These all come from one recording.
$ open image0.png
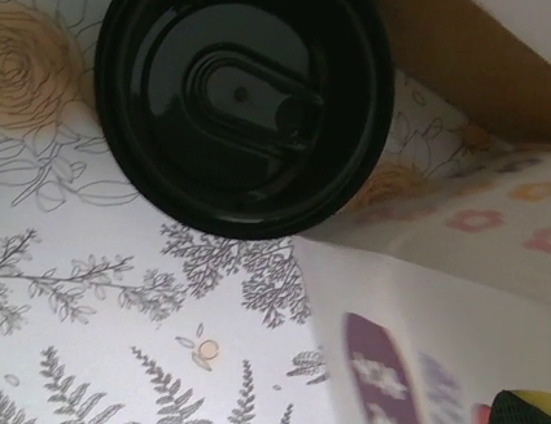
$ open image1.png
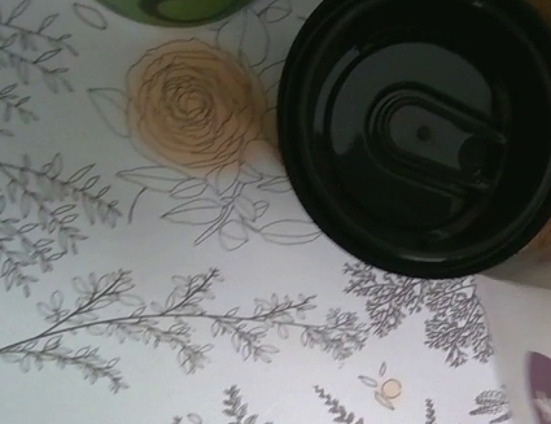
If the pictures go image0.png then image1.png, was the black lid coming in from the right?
No
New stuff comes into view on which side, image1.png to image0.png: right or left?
Right
